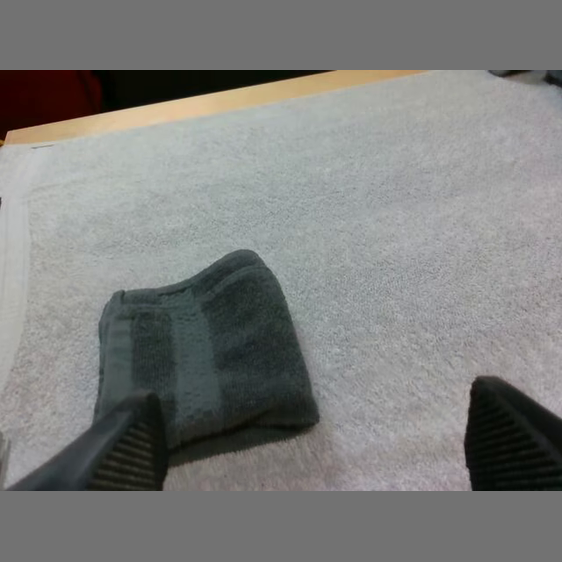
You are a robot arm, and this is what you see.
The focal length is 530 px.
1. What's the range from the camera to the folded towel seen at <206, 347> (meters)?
Approx. 0.374 m
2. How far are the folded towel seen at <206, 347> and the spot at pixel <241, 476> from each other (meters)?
Approx. 0.093 m
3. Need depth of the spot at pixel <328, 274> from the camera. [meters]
Approx. 0.445 m
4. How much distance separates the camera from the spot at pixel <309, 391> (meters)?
Approx. 0.339 m
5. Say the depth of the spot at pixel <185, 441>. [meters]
Approx. 0.343 m
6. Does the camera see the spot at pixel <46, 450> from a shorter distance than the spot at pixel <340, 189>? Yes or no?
Yes
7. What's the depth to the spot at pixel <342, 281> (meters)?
Approx. 0.439 m
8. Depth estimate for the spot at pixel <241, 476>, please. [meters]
Approx. 0.324 m
